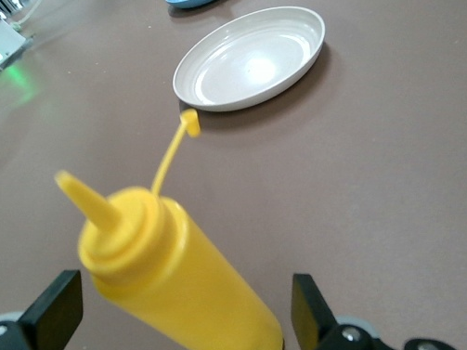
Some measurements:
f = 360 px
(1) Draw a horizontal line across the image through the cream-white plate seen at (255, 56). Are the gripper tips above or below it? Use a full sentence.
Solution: In the image, the gripper tips are below the cream-white plate seen at (255, 56).
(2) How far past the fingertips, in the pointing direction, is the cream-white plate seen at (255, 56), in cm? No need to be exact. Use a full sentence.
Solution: Depth-wise, along the approach, the cream-white plate seen at (255, 56) lies in front of the fingers by 32 centimetres.
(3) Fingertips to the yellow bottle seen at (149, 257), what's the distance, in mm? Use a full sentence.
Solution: Measured at the fingertips, my distance to the yellow bottle seen at (149, 257) is 44 millimetres.
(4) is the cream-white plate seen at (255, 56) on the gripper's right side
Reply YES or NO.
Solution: YES
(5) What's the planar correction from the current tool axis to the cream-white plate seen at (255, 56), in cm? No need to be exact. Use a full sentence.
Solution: The alignment correction needed for the cream-white plate seen at (255, 56) in the end effector's frame is 7 centimetres to the right and 15 centimetres up.
